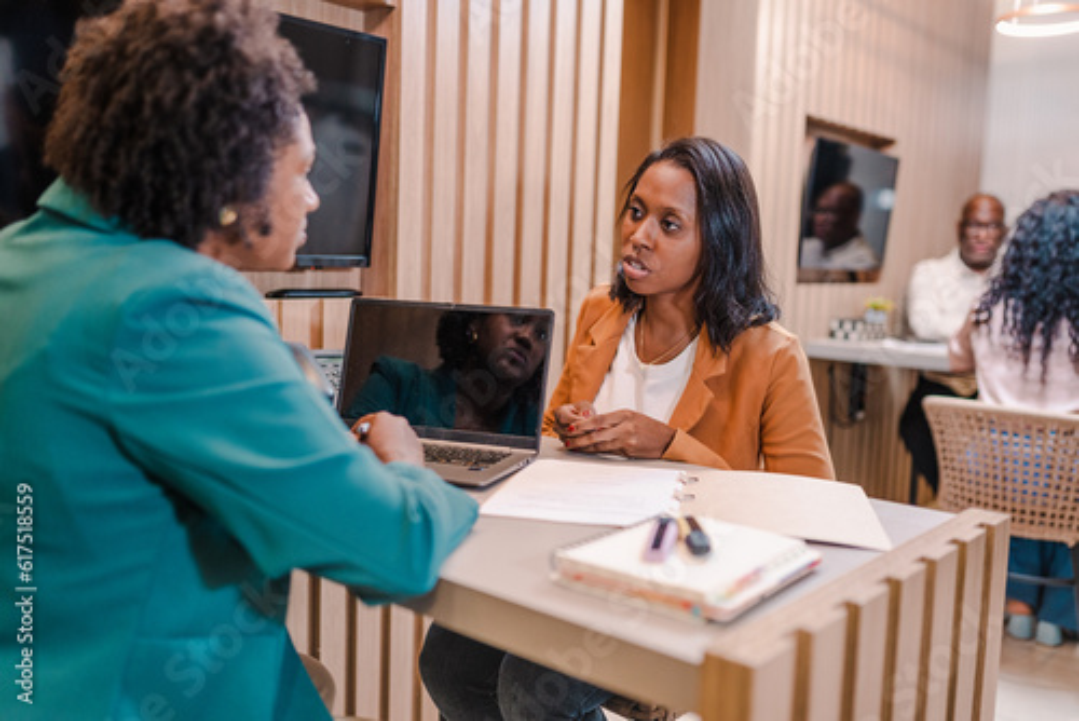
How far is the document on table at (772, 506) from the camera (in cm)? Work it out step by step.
Edge pixels: (679, 494), (883, 526)
Real size across the line of sight ≈ 28.6 cm
Size in pixels = √((883 - 679)² + (526 - 494)²) = 206 px
Focal length ≈ 930 px
Distance = focal length × real size / size in pixels = 930 × 28.6 / 206 = 129.1 cm
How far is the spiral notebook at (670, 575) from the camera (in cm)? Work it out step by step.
Edge pixels: (552, 568), (820, 556)
Real size across the line of sight ≈ 27.9 cm
Size in pixels = √((820 - 552)² + (568 - 556)²) = 268 px
Distance = focal length × real size / size in pixels = 930 × 27.9 / 268 = 96.8 cm
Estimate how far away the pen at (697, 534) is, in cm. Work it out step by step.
Edge pixels: (681, 519), (706, 555)
Real size across the line of sight ≈ 4.8 cm
Size in pixels = √((706 - 681)² + (555 - 519)²) = 44 px
Distance = focal length × real size / size in pixels = 930 × 4.8 / 44 = 101.5 cm
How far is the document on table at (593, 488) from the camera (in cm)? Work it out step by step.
Edge pixels: (495, 491), (676, 506)
Real size across the line of sight ≈ 25.8 cm
Size in pixels = √((676 - 495)² + (506 - 491)²) = 182 px
Distance = focal length × real size / size in pixels = 930 × 25.8 / 182 = 131.8 cm
